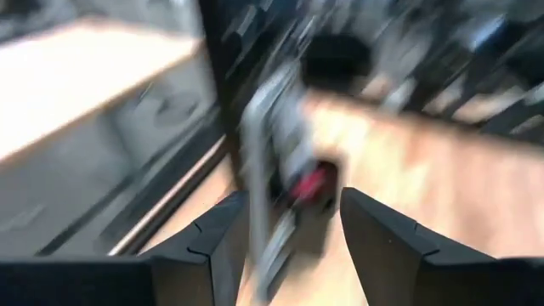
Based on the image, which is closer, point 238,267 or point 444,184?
point 238,267

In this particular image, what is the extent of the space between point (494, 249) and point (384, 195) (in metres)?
0.19

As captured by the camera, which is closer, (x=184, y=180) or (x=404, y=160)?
(x=184, y=180)

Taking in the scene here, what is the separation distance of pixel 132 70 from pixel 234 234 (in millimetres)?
1118

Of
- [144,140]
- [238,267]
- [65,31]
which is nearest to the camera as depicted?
[238,267]

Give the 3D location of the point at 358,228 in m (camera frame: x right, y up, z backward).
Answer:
(0.027, -0.023, -0.088)

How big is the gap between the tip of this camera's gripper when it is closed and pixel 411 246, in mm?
52

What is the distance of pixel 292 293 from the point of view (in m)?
0.41

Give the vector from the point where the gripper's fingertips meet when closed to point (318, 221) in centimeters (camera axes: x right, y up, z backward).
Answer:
(4.2, -5.8, -21.5)

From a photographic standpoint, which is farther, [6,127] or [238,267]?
[6,127]

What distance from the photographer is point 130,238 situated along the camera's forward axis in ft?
1.50

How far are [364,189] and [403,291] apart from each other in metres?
0.52

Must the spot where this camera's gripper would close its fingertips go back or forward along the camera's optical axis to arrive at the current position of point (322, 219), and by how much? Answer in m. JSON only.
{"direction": "forward", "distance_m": 0.213}

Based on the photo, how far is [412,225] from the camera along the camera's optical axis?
74 mm

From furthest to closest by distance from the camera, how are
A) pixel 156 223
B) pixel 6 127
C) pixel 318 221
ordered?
pixel 6 127 > pixel 156 223 > pixel 318 221

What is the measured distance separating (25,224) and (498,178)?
1996mm

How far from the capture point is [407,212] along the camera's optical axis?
0.52 meters

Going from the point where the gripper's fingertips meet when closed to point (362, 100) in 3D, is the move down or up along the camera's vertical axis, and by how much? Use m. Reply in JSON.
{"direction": "up", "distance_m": 0.180}

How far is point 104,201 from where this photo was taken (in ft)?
5.04

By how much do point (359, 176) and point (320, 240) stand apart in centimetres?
26.8

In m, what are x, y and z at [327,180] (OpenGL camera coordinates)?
(0.067, -0.031, -0.345)

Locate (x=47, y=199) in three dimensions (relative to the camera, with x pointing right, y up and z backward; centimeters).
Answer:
(-128.7, -24.6, -154.3)

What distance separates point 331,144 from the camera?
66.7cm

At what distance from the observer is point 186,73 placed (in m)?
2.68

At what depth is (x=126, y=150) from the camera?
143.0 centimetres

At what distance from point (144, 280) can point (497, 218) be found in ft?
2.15

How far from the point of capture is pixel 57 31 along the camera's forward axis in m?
1.29
